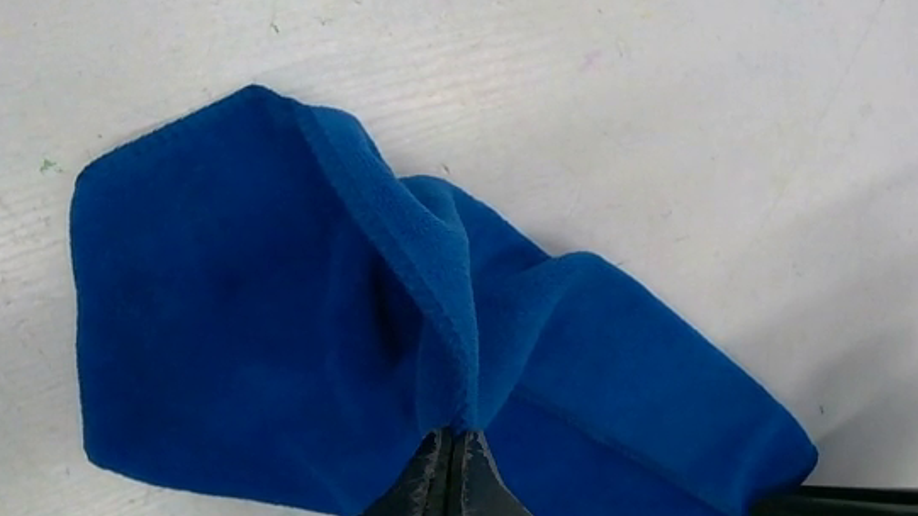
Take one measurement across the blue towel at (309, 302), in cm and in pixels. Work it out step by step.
True span: about 26.9 cm
Edges: (74, 264), (745, 374)
Span in pixels = sqrt((745 - 74)^2 + (374 - 264)^2) = 680 px
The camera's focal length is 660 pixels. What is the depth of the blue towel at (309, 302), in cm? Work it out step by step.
Depth = focal length * true span / span in pixels = 660 * 26.9 / 680 = 26.1 cm
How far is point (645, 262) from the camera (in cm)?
28.5
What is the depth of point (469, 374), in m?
0.165
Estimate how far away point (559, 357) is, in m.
0.265
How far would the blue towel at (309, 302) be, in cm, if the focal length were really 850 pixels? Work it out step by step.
Depth = focal length * true span / span in pixels = 850 * 26.9 / 680 = 33.6 cm
